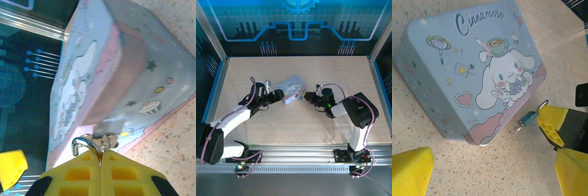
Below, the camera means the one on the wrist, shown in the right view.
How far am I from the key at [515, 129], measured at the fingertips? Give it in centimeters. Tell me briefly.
The fingertips are 20.9 centimetres from the key at [515, 129].

